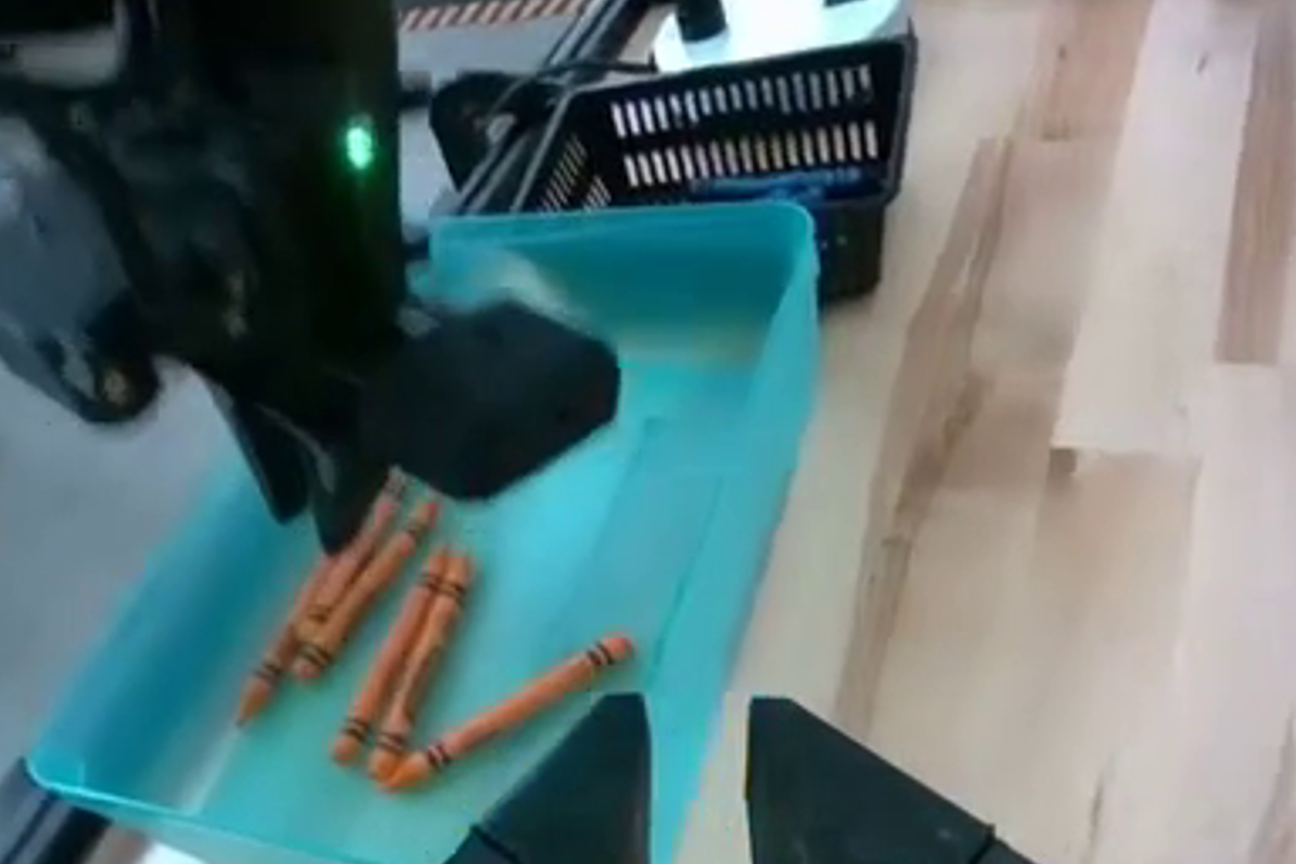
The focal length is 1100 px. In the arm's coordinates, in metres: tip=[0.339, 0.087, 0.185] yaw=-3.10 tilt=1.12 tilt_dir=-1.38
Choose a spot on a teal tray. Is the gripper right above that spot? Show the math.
Teal tray: pixel (615, 545)
Going straight down, the gripper lands: below the image
Offset right in the image ≈ -0.060 m
Offset up in the image ≈ 0.206 m
Image right, in the arm's axes = (cos(yaw), sin(yaw)) = (cos(-3.10), sin(-3.10)) = (-0.999, -0.042)
Image up, in the arm's axes = (-sin(yaw), cos(yaw)) = (0.042, -0.999)
Move = offset right × image right + offset up × image up = -0.060 × (-0.999, -0.042) + 0.206 × (0.042, -0.999) = (0.069, -0.203) m
New position = tip + move = (0.339, 0.087) + (0.069, -0.203) = (0.408, -0.116) m
Distance to move = √(0.069² + (-0.203)²) = 0.214 m
Lined up (within 0.02 m)? 0.214 ≥ 0.02, so no
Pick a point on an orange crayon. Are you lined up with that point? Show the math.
Orange crayon: pixel (572, 676)
Going straight down, the gripper lands: below the image
Offset right in the image ≈ -0.074 m
Offset up in the image ≈ 0.149 m
Image right, in the arm's axes = (cos(yaw), sin(yaw)) = (cos(-3.10), sin(-3.10)) = (-0.999, -0.042)
Image up, in the arm's axes = (-sin(yaw), cos(yaw)) = (0.042, -0.999)
Move = offset right × image right + offset up × image up = -0.074 × (-0.999, -0.042) + 0.149 × (0.042, -0.999) = (0.080, -0.146) m
New position = tip + move = (0.339, 0.087) + (0.080, -0.146) = (0.419, -0.059) m
Distance to move = √(0.080² + (-0.146)²) = 0.166 m
Lined up (within 0.02 m)? 0.166 ≥ 0.02, so no
